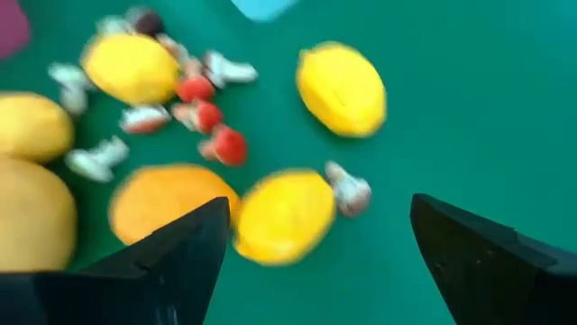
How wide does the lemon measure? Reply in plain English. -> A gripper closing on the lemon needs an opening of about 64 mm.
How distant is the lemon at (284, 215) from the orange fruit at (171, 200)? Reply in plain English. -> The 3D distance between the orange fruit and the lemon comes to 75 mm.
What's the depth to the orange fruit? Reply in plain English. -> Relative to the camera, the orange fruit sits at a depth of 192 mm.
